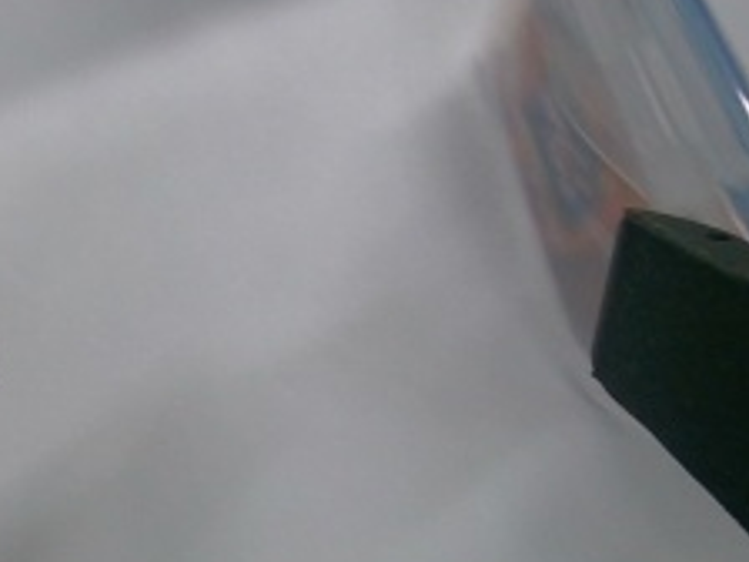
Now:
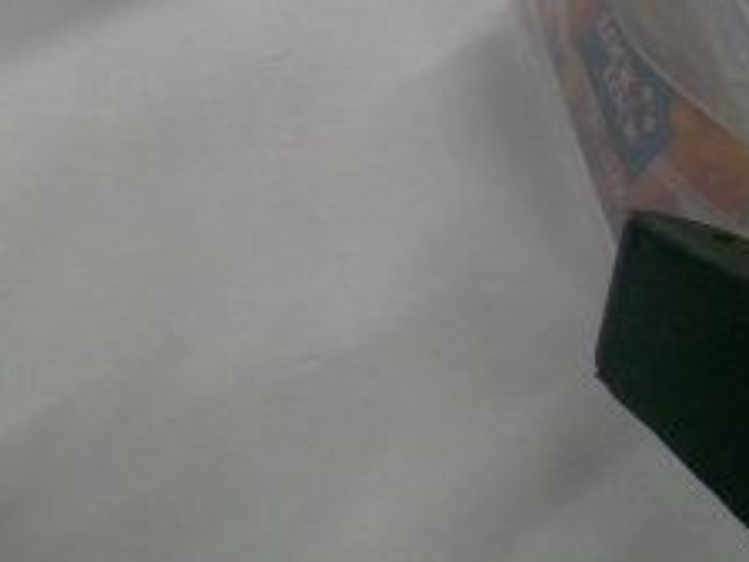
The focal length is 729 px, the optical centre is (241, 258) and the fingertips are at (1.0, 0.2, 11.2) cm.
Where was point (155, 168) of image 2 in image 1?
[150, 209]
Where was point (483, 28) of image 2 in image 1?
[445, 92]
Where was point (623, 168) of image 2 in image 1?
[563, 224]
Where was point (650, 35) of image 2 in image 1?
[582, 109]
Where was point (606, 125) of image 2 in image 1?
[550, 186]
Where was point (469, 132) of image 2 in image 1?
[433, 186]
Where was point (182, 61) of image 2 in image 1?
[174, 112]
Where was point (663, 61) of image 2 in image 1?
[593, 134]
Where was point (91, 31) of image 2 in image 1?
[91, 80]
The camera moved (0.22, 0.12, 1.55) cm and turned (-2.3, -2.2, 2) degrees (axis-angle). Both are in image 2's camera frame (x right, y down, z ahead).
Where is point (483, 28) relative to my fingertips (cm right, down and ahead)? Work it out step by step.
In image 1: (445, 92)
Lens distortion: small, but there's too little parallax to triangulate reliably
Depth by eye ≈ 17.2 cm
Right of the camera = (x - centre x) * depth / focal length = (483 - 241) * 17.2 / 729 = 5.7 cm
Down from the camera = (y - centre y) * depth / focal length = (28 - 258) * 17.2 / 729 = -5.4 cm
Offset = (right, down, depth) - fingertips = (5.7, -5.4, 17.2) - (1.0, 0.2, 11.2) = (4.7, -5.6, 6.0) cm
If I closed now, would that point be between the fingertips? no
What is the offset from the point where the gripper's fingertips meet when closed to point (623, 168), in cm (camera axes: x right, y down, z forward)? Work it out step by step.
In image 1: (563, 224)
Lens distortion: small
Corrected for the turn = (563, 224) rotated by (2.3, 2.2, -2) degrees = (596, 182)
Shift in x = 596 - 623 = -27 px
Pixels from centre = 596 - 241 = 355 px
Depth = (focal length * move right - pixels from centre * move ahead) / shift = (729 * 0.22 - 355 * 1.55) / (-27) = (160.38 - 550.25) / (-27) = -389.87 / (-27) = 14.4 cm
Right of the camera = (x - centre x) * depth / focal length = (623 - 241) * 14.4 / 729 = 7.5 cm
Down from the camera = (y - centre y) * depth / focal length = (168 - 258) * 14.4 / 729 = -1.8 cm
Offset = (right, down, depth) - fingertips = (7.5, -1.8, 14.4) - (1.0, 0.2, 11.2) = (6.5, -2.0, 3.2) cm
If I closed now, would that point be between the fingertips? no
